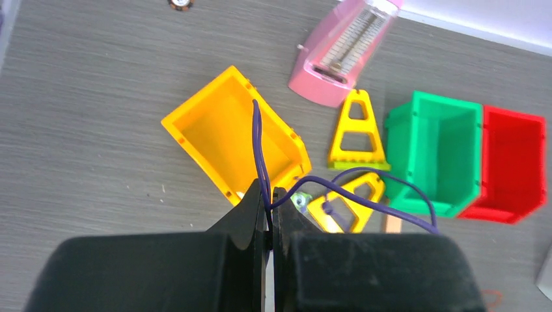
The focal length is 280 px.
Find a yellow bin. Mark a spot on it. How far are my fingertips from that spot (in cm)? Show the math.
Where the fingertips would meet: pixel (270, 191), depth ~ 14.9 cm
Yellow bin: pixel (209, 123), depth ~ 42.8 cm
Ahead = object depth - fingertip depth = 42.8 - 14.9 = 27.9 cm
Right of the fingertips ~ -9.7 cm
Down from the fingertips ~ -6.8 cm
Straight-line distance = sqrt(ahead**2 + right**2 + down**2) = sqrt(27.9**2 + (-9.7)**2 + (-6.8)**2) = 30.3 cm
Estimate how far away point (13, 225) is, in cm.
37.1
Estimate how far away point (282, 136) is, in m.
0.391
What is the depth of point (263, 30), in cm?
46.2
